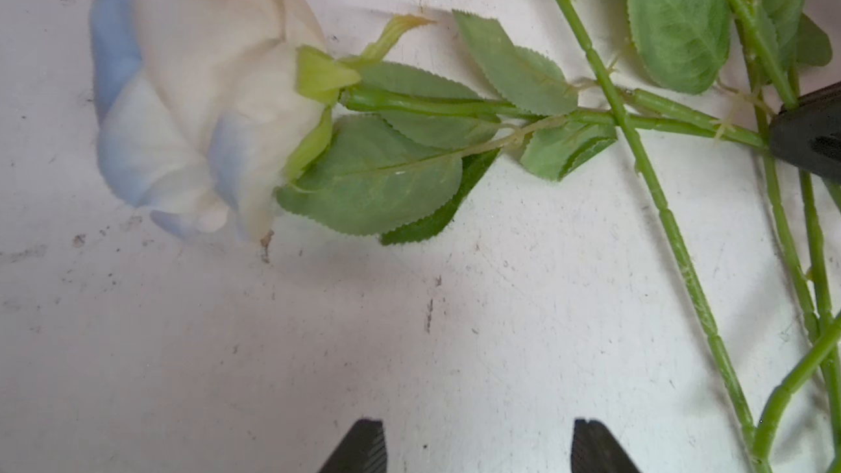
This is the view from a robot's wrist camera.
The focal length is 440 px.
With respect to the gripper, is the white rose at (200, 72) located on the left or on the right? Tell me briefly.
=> Left.
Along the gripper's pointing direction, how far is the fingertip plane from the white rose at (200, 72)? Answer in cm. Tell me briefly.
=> 2.7 centimeters more.
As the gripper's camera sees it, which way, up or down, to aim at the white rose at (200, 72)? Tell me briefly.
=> Shift up.
